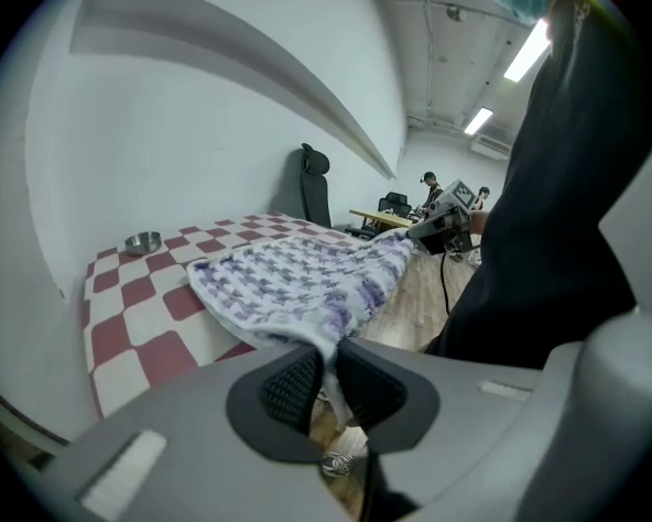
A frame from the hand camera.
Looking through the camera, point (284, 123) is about 68.1 cm away.
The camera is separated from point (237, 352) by 18.0 cm.
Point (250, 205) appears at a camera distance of 73.0 cm.
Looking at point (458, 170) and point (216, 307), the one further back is point (458, 170).
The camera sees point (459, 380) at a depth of 4.7 cm.
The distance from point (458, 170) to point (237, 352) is 496.9 cm.
